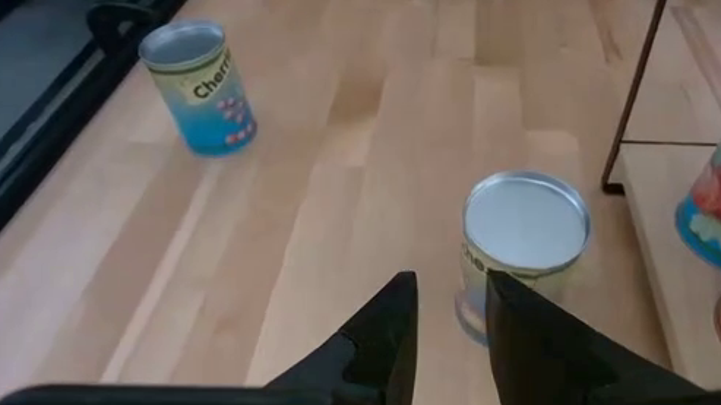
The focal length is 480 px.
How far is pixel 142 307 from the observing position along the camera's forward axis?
1.137 ft

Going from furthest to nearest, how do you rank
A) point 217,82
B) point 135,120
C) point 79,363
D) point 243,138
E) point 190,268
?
1. point 135,120
2. point 243,138
3. point 217,82
4. point 190,268
5. point 79,363

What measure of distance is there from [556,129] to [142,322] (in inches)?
14.65

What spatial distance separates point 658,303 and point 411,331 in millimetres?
254

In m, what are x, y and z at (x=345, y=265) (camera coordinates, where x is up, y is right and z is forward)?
(-0.046, -0.010, 0.351)

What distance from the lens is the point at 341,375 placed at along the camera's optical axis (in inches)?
2.39

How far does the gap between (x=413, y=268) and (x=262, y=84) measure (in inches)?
11.00

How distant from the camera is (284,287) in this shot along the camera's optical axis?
0.345 m

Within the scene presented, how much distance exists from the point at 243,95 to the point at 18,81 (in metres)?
2.190

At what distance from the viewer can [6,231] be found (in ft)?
1.339

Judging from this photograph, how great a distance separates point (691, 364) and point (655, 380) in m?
0.235

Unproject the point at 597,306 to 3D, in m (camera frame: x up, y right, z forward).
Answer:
(-0.071, 0.161, 0.306)

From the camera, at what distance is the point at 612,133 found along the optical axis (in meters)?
0.413

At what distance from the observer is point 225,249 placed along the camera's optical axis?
0.372 metres

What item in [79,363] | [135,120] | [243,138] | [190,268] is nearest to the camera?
[79,363]

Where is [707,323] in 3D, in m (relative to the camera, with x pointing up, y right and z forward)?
(-0.068, 0.195, 0.246)

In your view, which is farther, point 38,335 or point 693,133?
point 693,133

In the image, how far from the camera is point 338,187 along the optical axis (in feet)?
1.322

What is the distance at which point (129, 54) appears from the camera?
22.00 inches

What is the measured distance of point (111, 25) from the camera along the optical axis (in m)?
0.592

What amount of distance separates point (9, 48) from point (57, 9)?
1.192 ft

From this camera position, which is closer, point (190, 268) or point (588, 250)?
point (588, 250)

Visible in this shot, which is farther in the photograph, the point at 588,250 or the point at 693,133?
the point at 693,133
